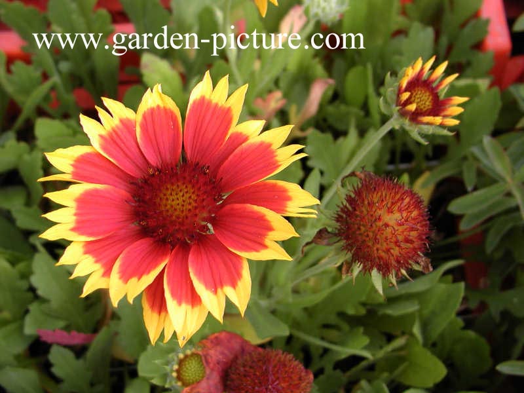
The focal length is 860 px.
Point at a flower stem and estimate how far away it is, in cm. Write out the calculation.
Position in the image: (358, 158)
Endpoints: (321, 205), (394, 116)
Size in pixels = sqrt((394 - 321)^2 + (205 - 116)^2) = 115 px
Real size ≈ 3.5 cm
Distance from the camera = focal length * real size / size in pixels = 860 * 3.5 / 115 = 26.2 cm
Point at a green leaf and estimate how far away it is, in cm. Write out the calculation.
Position in the image: (421, 281)
Endpoints: (386, 297), (463, 261)
Size in pixels = sqrt((463 - 386)^2 + (297 - 261)^2) = 85 px
Real size ≈ 3.1 cm
Distance from the camera = focal length * real size / size in pixels = 860 * 3.1 / 85 = 31.4 cm
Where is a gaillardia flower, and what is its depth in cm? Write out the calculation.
Position in the image: (176, 204)
Endpoints: (58, 263), (300, 145)
Size in pixels = sqrt((300 - 58)^2 + (263 - 145)^2) = 269 px
Real size ≈ 7.3 cm
Distance from the camera = focal length * real size / size in pixels = 860 * 7.3 / 269 = 23.3 cm
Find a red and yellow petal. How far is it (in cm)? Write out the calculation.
Position in the image: (183, 295)
Endpoints: (176, 247), (187, 341)
Size in pixels = sqrt((187 - 176)^2 + (341 - 247)^2) = 95 px
Real size ≈ 2.4 cm
Distance from the camera = focal length * real size / size in pixels = 860 * 2.4 / 95 = 21.7 cm
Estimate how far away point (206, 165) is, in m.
0.24
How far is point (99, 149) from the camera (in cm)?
22.9
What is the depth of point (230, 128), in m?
0.23
